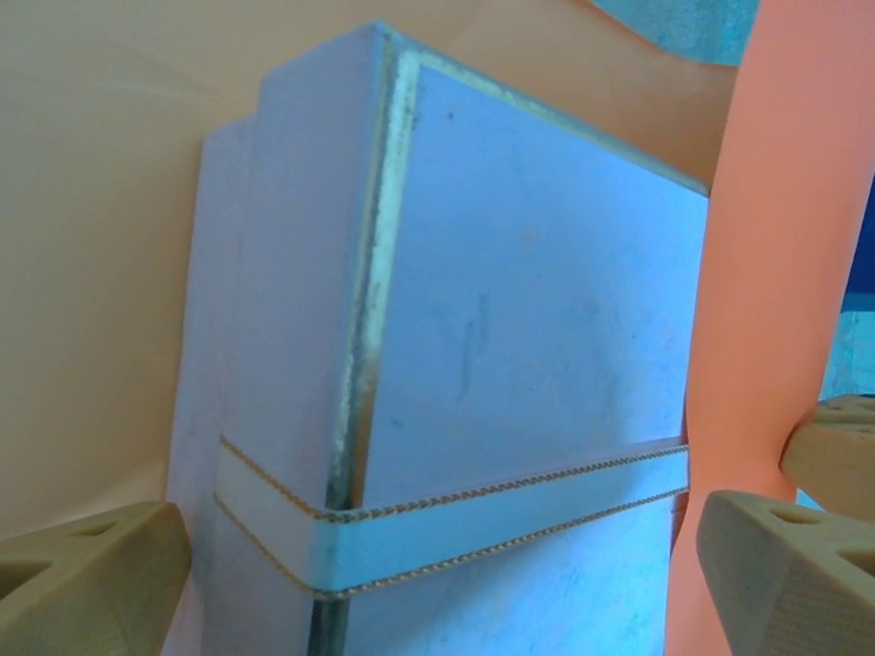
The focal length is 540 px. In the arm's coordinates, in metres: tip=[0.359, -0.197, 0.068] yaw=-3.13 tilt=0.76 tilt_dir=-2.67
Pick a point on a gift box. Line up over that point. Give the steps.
Gift box: at (429, 454)
Going straight down, the gripper lands at: (436, 518)
Offset right in the picture ≈ -0.017 m
Offset up in the picture ≈ 0.022 m
Picture right, in the arm's axes = (cos(yaw), sin(yaw)) = (cos(-3.13), sin(-3.13)) = (-1.000, -0.012)
Picture up, in the arm's axes = (-sin(yaw), cos(yaw)) = (0.012, -1.000)
Move = offset right * picture right + offset up * picture up = -0.017 * (-1.000, -0.012) + 0.022 * (0.012, -1.000) = (0.017, -0.022) m
New position = tip + move = (0.359, -0.197) + (0.017, -0.022) = (0.376, -0.219) m
Length of the move = sqrt(0.017^2 + (-0.022)^2) = 0.028 m
Lined up before the move (within 0.02 m)? 0.028 >= 0.02, so no
